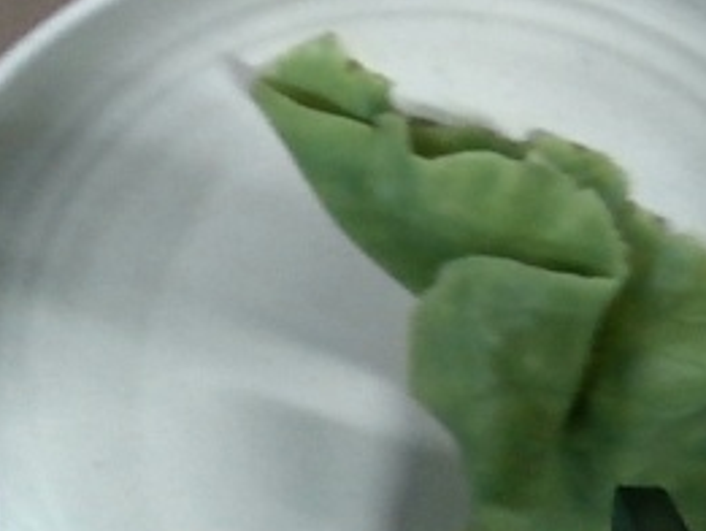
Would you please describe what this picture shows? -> The picture is a slightly blurry close-up of a folded green leaf, which looks like lettuce, on a whitish, plate-like surface with curved ridges near its rim, with a small dark shape at the bottom right edge.
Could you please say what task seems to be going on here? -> It may be picking up or placing a leafy green item on a dish, though a single photo can't confirm which.
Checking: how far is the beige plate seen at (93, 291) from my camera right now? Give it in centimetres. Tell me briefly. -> About 19.6cm.
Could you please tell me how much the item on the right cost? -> I'm sorry, but the photo can't show what it cost.
